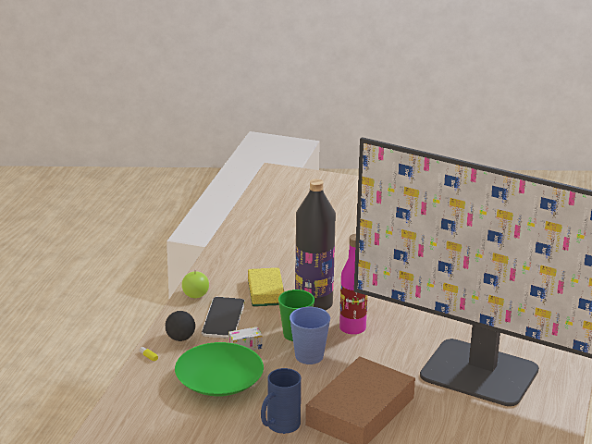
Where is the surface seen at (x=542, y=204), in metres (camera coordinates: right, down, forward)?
(0.477, -0.033, 2.610)

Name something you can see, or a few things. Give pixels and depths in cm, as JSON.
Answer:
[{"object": "box", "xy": [360, 401], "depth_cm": 268.2}]

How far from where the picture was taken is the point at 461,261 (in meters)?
2.75

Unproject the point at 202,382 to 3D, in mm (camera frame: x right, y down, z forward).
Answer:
(-196, 335, 2814)

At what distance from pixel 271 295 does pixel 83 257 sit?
1.90 m

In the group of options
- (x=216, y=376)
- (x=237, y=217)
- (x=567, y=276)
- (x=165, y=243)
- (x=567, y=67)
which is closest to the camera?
(x=567, y=276)

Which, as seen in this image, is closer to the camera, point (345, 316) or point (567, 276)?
point (567, 276)

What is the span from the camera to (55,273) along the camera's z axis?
4.73 meters

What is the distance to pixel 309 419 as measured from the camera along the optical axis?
2.69 m

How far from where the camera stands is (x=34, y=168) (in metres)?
5.43

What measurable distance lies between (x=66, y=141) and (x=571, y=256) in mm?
3152

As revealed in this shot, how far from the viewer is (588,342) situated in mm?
2697

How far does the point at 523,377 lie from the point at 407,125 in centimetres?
264.0

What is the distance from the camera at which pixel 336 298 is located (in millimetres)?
3114

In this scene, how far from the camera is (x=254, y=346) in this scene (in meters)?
2.92

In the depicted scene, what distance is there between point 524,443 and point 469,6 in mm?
2784

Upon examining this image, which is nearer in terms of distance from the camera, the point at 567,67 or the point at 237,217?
the point at 237,217

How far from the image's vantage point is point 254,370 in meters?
2.83
